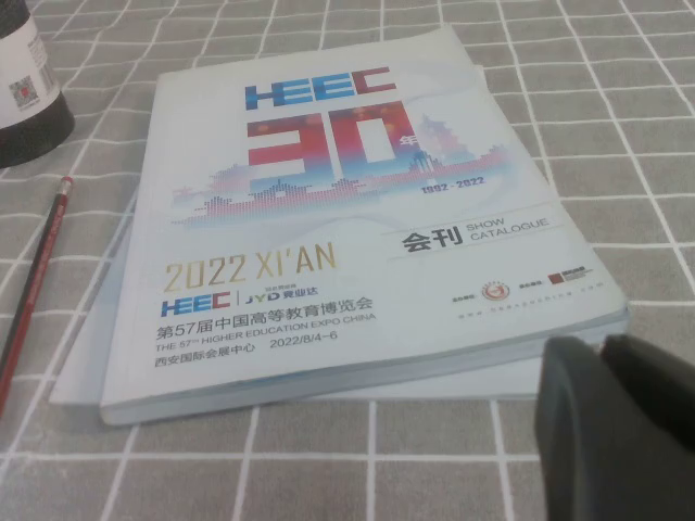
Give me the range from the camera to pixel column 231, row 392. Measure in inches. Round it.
10 in.

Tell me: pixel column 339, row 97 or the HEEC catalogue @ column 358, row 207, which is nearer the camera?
The HEEC catalogue @ column 358, row 207.

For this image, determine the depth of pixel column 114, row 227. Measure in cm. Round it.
37 cm.

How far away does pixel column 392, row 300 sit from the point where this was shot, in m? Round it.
0.28 m.

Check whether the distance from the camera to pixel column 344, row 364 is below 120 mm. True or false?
False.

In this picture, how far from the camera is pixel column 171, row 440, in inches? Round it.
10 in.

